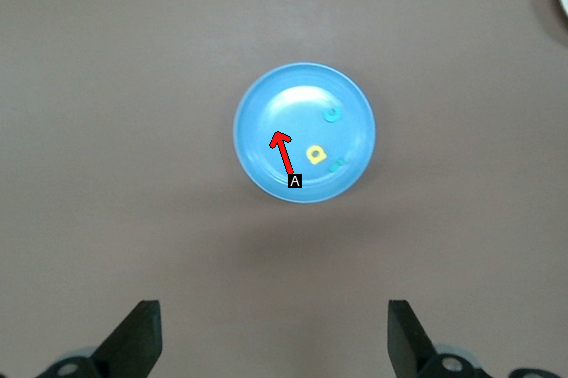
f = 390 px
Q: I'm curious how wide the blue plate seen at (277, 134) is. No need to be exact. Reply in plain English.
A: The width of the blue plate seen at (277, 134) is 20 centimetres.
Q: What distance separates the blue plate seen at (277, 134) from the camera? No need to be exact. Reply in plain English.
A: The distance from the camera to the blue plate seen at (277, 134) is 56 centimetres.
